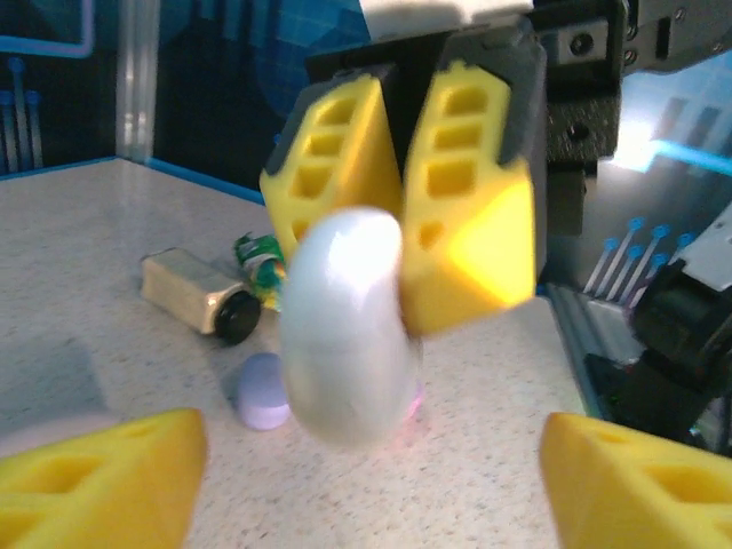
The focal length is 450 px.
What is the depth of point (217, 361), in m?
0.349
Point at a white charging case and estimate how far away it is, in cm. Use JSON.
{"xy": [343, 343], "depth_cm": 7.3}
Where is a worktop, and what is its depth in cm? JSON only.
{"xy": [104, 252], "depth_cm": 45.0}
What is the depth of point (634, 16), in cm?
17.9
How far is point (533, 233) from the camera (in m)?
0.101
